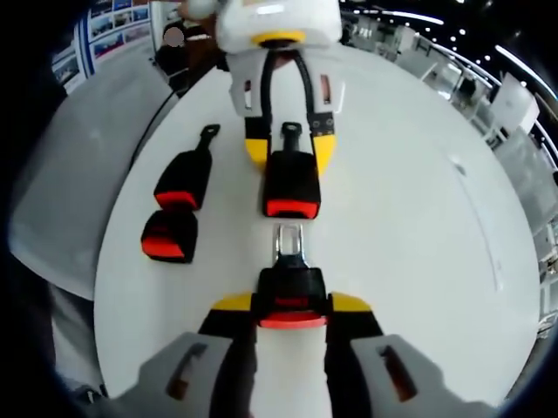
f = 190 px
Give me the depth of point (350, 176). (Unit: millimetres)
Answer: 209
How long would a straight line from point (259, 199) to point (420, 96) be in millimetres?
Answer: 789
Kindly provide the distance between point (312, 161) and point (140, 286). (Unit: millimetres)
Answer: 219
